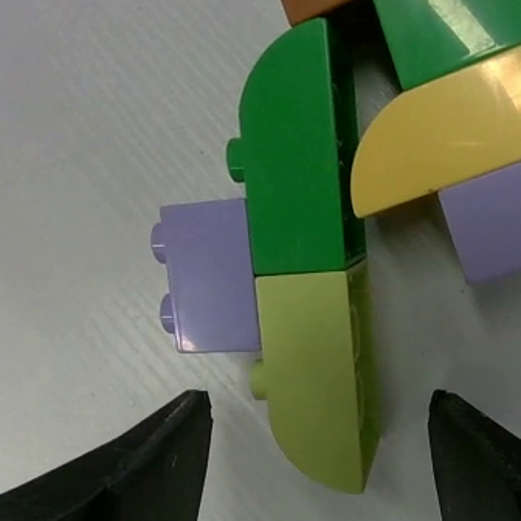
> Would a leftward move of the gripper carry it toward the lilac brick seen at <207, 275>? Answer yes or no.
Yes.
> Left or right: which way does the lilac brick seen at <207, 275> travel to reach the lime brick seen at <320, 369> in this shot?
right
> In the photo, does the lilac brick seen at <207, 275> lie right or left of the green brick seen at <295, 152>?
left
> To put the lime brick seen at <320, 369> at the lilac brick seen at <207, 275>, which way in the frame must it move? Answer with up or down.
up
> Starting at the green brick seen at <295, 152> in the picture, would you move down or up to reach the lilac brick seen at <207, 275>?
down
